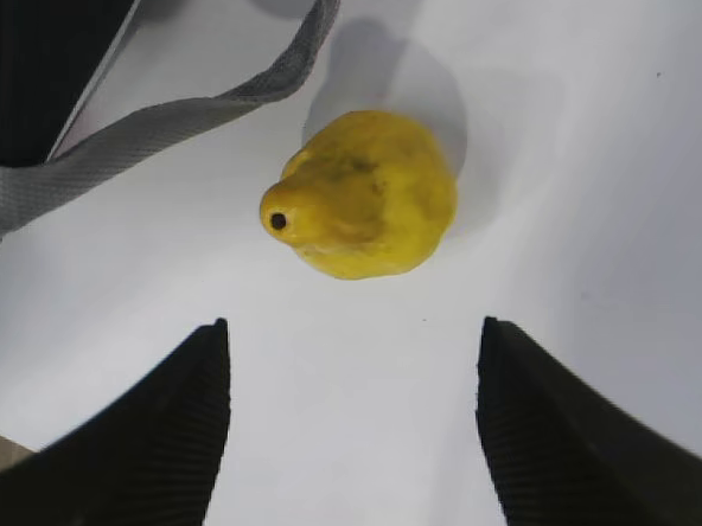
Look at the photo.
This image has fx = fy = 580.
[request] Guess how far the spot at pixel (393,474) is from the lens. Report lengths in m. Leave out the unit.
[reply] 0.311
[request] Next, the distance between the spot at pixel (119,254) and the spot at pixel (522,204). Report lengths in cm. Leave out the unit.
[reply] 21.8
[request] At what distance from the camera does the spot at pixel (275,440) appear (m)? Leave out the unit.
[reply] 0.322
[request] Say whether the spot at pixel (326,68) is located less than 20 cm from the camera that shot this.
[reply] no
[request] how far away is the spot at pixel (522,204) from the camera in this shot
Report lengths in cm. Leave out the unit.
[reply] 28.1
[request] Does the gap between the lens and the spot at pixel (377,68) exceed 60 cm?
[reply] no
